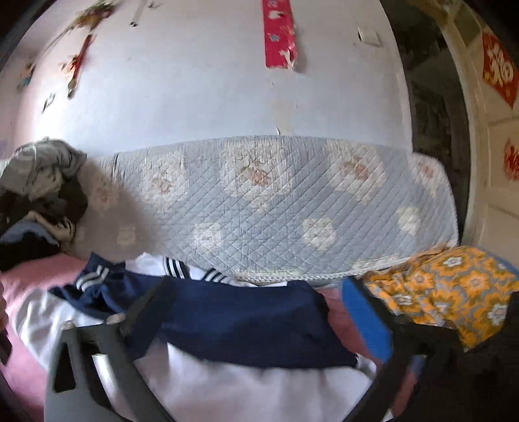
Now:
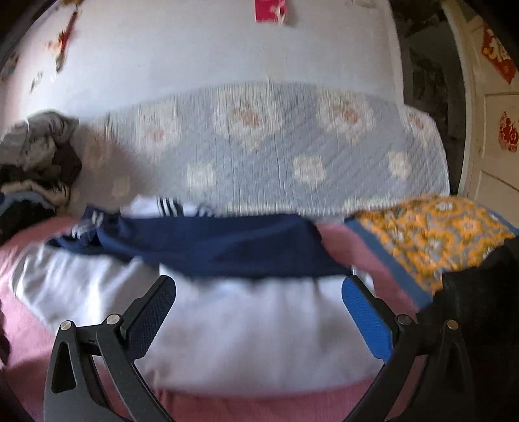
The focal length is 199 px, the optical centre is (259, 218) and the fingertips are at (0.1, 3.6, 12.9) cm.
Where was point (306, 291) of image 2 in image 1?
[312, 382]
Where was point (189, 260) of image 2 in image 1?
[197, 339]
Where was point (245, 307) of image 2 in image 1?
[252, 396]
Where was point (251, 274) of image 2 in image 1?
[258, 364]
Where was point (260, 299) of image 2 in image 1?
[267, 387]
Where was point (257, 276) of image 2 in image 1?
[264, 366]
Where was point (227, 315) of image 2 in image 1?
[236, 400]
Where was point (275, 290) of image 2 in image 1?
[282, 380]
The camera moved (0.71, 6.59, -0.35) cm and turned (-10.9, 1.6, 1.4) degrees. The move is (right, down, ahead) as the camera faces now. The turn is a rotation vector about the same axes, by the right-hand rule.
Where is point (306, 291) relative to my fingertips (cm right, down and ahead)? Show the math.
Same point in image 1: (312, 382)
Lens distortion: too large to triangulate
Estimated depth ≈ 18.5 cm
Right of the camera ≈ 4.7 cm
Down from the camera ≈ 7.3 cm
Offset = (right, down, depth) − fingertips = (4.7, 7.3, 18.5) − (0.1, 3.6, 12.9) = (4.6, 3.7, 5.6) cm
Would the fingertips close on that exact spot? no
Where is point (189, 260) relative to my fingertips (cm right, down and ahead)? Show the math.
Same point in image 1: (197, 339)
Lens distortion: too large to triangulate
Estimated depth ≈ 26.6 cm
Right of the camera ≈ -10.0 cm
Down from the camera ≈ 6.1 cm
Offset = (right, down, depth) − fingertips = (-10.0, 6.1, 26.6) − (0.1, 3.6, 12.9) = (-10.1, 2.5, 13.7) cm
Would the fingertips close on that exact spot? no
